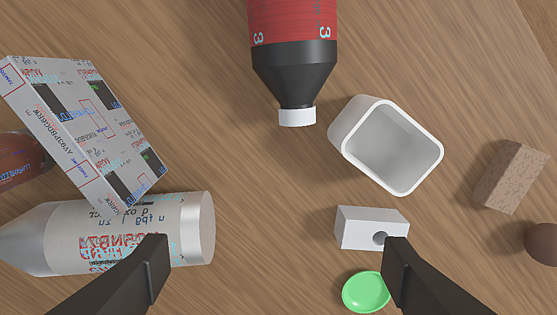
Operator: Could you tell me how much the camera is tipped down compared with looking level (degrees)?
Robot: 74
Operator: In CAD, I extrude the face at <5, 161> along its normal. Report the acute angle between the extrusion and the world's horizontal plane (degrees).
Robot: 0
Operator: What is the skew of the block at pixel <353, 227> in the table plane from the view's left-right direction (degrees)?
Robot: 6
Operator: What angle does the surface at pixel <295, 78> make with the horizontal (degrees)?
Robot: 34
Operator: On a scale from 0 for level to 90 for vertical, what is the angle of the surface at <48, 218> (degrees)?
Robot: 58
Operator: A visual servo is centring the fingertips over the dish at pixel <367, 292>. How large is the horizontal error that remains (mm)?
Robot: 197
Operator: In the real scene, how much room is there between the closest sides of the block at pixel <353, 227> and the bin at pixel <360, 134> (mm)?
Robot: 36
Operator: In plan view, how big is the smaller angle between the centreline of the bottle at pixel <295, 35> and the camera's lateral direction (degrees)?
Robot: 86
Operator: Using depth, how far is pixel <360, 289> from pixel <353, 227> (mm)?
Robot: 101
